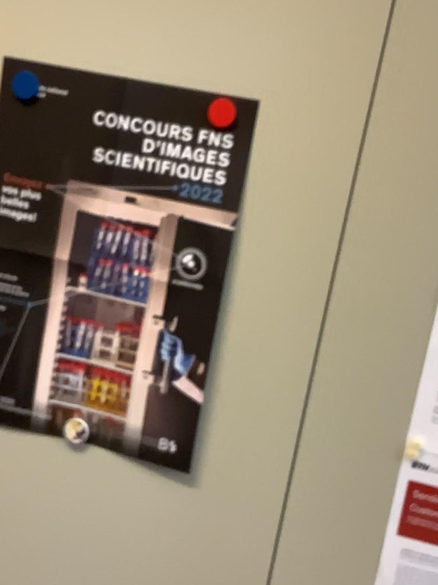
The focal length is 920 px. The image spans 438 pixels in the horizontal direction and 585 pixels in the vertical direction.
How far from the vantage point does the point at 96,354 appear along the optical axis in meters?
1.05

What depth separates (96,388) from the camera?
41.4 inches

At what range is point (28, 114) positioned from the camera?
3.39 feet

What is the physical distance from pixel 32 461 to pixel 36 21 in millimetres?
505

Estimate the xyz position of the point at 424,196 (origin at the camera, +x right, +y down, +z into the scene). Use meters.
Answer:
(0.21, -0.10, 0.95)

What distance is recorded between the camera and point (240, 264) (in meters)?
1.01

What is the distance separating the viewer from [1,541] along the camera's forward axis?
3.64 ft

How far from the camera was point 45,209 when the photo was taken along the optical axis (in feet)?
3.41

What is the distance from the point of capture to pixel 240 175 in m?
0.99

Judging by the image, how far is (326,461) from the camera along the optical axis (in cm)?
101

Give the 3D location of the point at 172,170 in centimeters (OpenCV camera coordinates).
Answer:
(-5, -13, 100)

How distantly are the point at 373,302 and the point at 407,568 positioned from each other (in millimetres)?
293

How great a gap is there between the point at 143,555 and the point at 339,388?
0.31 metres

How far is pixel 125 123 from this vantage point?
3.31 feet

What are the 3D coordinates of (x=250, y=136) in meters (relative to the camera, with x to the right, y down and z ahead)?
(0.03, -0.17, 0.98)
